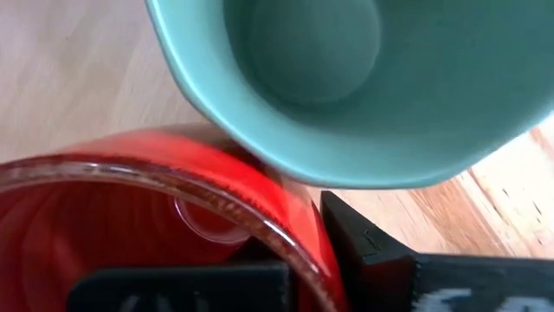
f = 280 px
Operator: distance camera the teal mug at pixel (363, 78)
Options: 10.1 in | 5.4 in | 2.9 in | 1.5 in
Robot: 5.4 in
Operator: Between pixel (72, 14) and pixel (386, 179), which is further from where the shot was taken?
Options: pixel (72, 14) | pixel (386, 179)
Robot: pixel (72, 14)
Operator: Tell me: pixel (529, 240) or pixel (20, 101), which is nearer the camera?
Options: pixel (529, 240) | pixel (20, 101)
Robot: pixel (20, 101)
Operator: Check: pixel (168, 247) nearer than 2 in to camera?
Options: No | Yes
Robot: No
